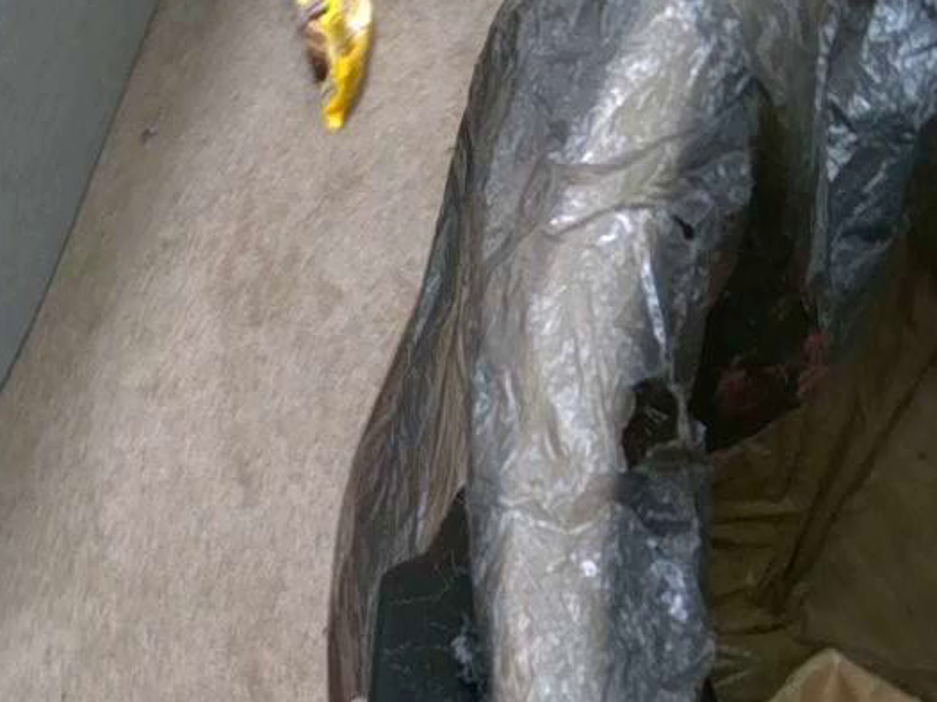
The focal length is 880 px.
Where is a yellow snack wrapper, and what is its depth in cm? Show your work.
Location: (334, 11)
Opposite edges: (306, 39), (371, 23)
Size in the image = sqrt((371 - 306)**2 + (39 - 23)**2) = 67 px
True size ~ 6.4 cm
Depth = focal length * true size / size in the image = 880 * 6.4 / 67 = 84.1 cm
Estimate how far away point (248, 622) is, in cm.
56.5
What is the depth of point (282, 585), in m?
0.577
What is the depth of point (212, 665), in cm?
55.3
